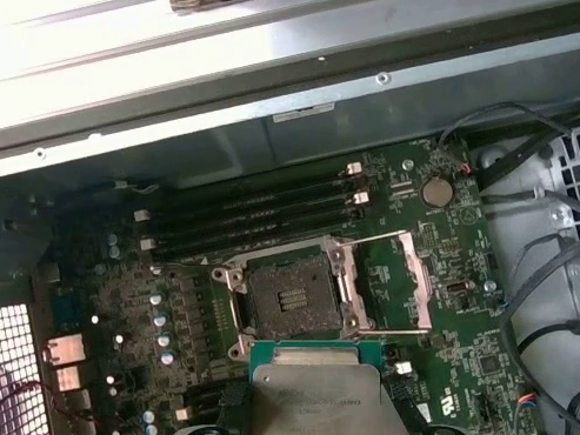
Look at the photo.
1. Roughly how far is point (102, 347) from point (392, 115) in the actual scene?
Looks like 24.6 centimeters.
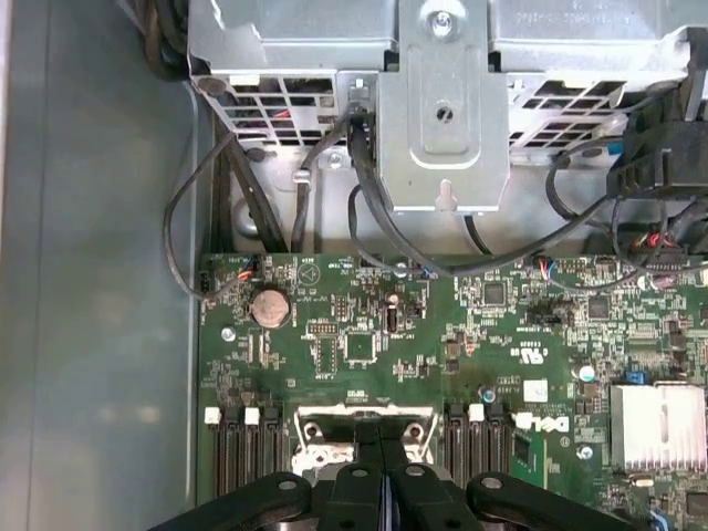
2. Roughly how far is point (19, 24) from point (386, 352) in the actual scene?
Looks like 19.8 centimeters.
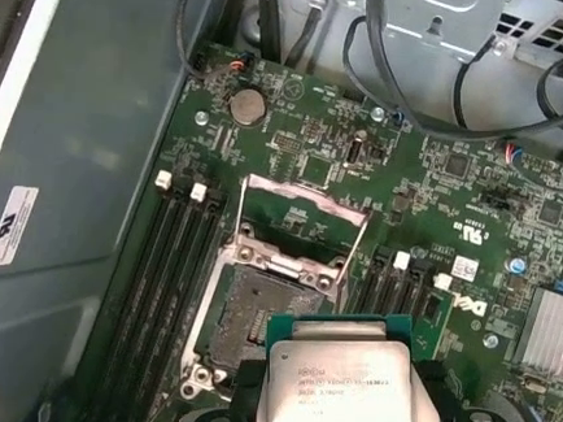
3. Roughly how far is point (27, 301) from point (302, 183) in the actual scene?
Looks like 14.7 centimeters.
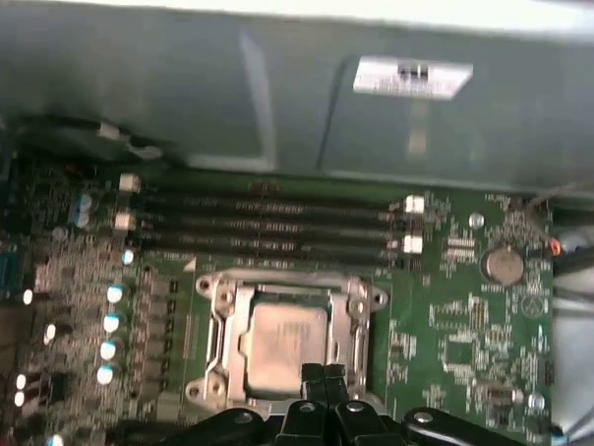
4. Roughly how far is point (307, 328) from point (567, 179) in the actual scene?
Looks like 14.8 centimeters.
